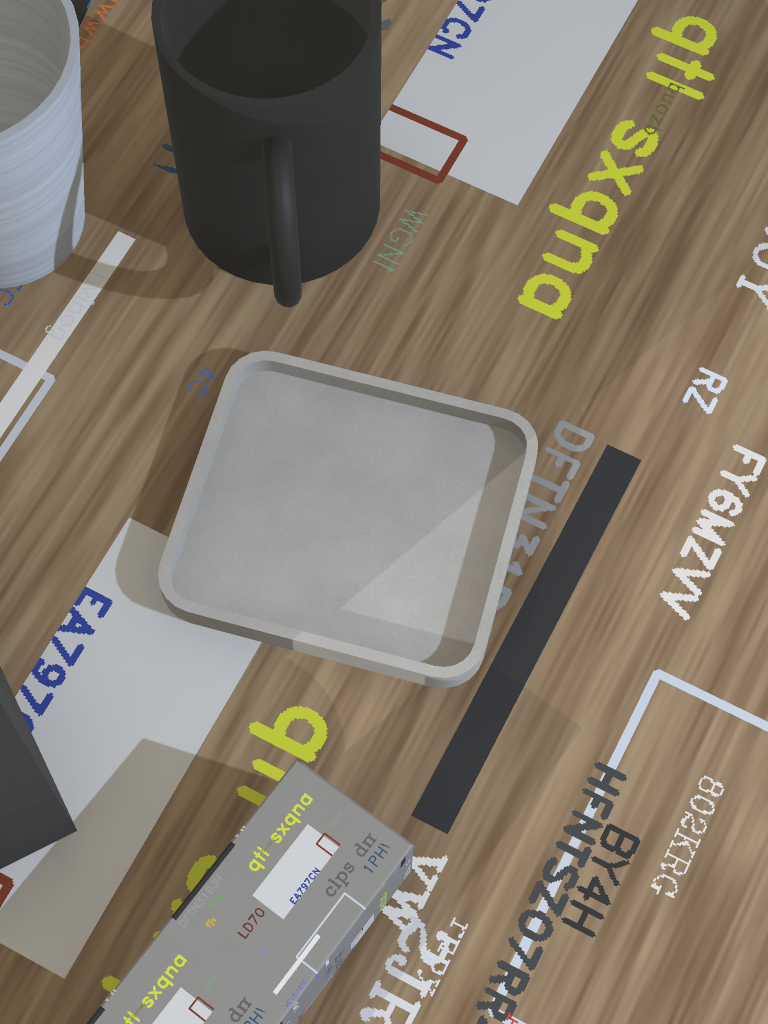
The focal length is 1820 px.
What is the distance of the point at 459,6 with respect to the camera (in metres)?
0.75

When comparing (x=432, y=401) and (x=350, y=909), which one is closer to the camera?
(x=350, y=909)

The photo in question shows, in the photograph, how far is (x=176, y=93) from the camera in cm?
61.0

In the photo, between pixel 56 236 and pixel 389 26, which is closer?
pixel 56 236

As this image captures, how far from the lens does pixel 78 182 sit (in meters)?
0.67

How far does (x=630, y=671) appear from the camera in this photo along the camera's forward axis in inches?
24.91

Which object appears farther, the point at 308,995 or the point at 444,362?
the point at 444,362

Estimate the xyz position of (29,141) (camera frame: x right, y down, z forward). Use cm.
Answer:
(-11.8, -12.3, 60.3)

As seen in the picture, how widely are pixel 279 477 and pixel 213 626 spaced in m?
0.06

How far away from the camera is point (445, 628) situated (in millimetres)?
636

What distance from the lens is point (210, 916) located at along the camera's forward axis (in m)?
0.56

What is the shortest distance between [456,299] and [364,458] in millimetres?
77

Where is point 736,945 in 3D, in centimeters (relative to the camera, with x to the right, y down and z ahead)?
(11.5, 14.2, 59.5)

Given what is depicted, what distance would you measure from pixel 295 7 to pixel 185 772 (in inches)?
10.90

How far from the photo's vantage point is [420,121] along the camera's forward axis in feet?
2.38

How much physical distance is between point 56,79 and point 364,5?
4.65 inches

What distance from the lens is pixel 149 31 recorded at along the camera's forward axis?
2.438ft
